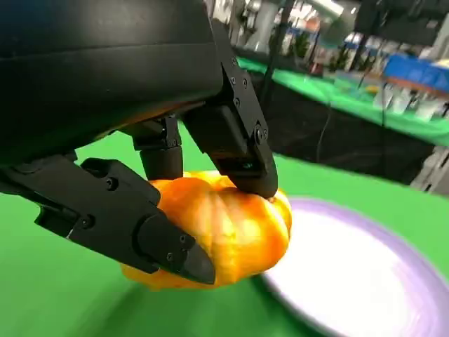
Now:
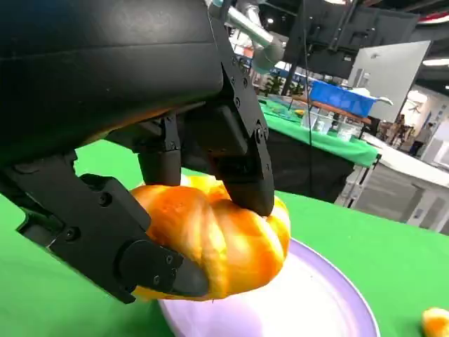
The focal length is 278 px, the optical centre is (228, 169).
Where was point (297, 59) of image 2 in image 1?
[369, 29]
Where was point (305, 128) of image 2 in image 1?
[378, 107]
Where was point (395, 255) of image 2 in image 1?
out of view
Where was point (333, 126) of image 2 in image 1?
[411, 104]
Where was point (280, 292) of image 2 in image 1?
[354, 266]
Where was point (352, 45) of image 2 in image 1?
[439, 8]
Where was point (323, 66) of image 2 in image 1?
[400, 34]
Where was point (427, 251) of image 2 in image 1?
out of view
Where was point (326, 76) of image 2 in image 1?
[403, 45]
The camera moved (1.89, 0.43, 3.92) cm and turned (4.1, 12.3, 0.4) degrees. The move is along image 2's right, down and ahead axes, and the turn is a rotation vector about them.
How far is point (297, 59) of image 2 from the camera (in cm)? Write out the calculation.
Match in image 1: (369, 29)
Lens distortion: small
Corrected for the turn = (369, 29) rotated by (-4.1, -12.3, -0.4) degrees = (297, 62)
Parallax in y = 62 − 59 = 3 px, too small to triangulate
Depth by eye ≈ 248.2 cm
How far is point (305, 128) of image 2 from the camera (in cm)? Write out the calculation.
Match in image 1: (378, 107)
Lens distortion: small
Corrected for the turn = (378, 107) rotated by (-4.1, -12.3, -0.4) degrees = (306, 131)
Parallax in y = 131 − 128 = 3 px, too small to triangulate
Depth by eye ≈ 98.3 cm
